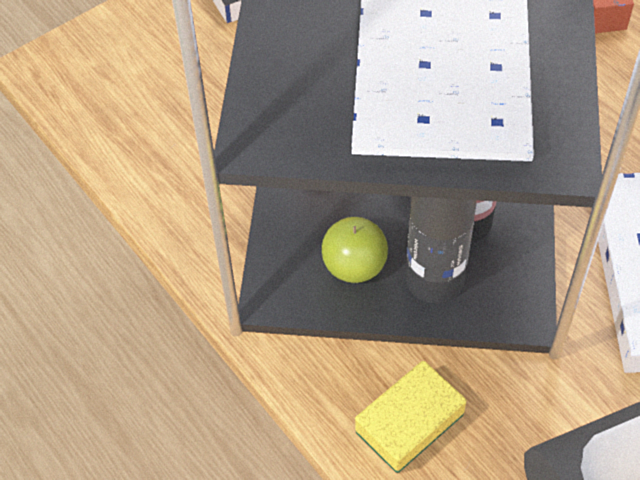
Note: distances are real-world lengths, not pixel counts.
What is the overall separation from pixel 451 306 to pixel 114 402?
2.752 feet

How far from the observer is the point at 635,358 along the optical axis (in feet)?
3.667

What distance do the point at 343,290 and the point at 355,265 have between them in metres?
0.048

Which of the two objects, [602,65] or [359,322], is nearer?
[359,322]

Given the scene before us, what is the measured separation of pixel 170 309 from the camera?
1.940 metres

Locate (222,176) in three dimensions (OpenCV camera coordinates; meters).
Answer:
(-0.080, -0.052, 0.959)

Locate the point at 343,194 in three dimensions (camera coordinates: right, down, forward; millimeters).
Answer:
(25, -49, 1252)

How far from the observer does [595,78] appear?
3.295ft

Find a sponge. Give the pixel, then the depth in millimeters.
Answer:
(410, 416), 1086 millimeters

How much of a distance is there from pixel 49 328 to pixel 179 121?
0.716m

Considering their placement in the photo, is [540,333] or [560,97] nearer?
[560,97]

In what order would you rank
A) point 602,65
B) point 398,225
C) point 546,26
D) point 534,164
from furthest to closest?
point 602,65 > point 398,225 > point 546,26 > point 534,164

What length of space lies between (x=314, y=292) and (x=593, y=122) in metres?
0.348

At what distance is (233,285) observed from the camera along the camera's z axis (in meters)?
1.098

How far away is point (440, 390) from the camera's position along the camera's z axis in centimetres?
110.0

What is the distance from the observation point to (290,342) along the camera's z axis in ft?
3.838

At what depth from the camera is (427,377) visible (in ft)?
3.634

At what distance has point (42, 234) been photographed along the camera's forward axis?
6.659ft
